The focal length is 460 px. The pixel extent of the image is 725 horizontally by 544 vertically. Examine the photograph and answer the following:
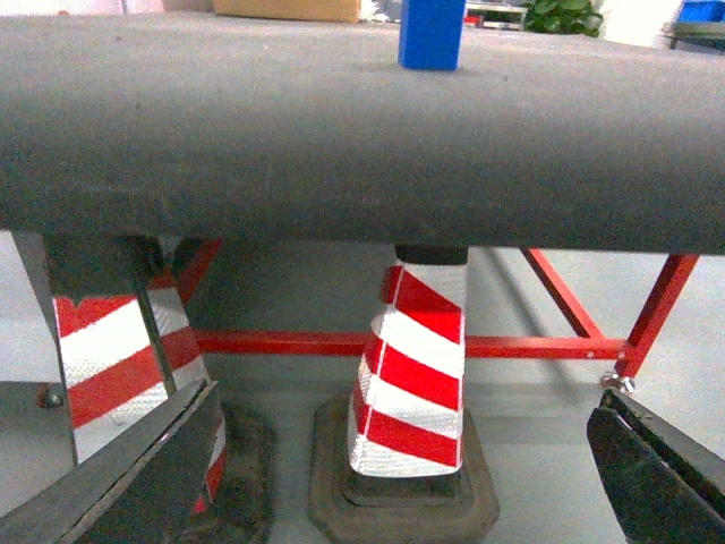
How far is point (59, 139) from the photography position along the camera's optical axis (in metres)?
0.223

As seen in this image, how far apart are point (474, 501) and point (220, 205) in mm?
797

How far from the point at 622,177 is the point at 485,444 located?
34.56 inches

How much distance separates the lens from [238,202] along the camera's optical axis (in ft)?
0.822

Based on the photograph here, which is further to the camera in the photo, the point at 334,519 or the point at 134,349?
the point at 334,519

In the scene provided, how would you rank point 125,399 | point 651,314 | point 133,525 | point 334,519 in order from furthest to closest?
point 651,314 → point 334,519 → point 125,399 → point 133,525

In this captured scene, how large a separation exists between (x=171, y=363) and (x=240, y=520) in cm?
31.9

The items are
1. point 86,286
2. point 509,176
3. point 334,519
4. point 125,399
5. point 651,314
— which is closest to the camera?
point 509,176

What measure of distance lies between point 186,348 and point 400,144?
573 millimetres

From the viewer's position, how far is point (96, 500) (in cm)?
6.6

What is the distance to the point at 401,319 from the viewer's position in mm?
687

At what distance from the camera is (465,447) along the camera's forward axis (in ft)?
3.119

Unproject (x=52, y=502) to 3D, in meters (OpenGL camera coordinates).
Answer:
(-0.045, -0.031, -0.065)

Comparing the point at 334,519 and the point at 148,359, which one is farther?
the point at 334,519

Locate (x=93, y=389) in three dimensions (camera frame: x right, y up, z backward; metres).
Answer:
(-0.360, -0.134, -0.588)

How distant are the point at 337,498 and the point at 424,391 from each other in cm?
28.1

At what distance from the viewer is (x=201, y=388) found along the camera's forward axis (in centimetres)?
9.8

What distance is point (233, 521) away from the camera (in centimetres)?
76.0

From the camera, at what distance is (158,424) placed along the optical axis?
0.280 feet

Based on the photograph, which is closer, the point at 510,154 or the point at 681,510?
the point at 681,510

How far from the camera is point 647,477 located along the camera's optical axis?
0.272ft

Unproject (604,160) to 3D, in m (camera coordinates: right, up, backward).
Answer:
(0.125, 0.068, -0.243)

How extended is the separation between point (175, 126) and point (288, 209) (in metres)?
0.069
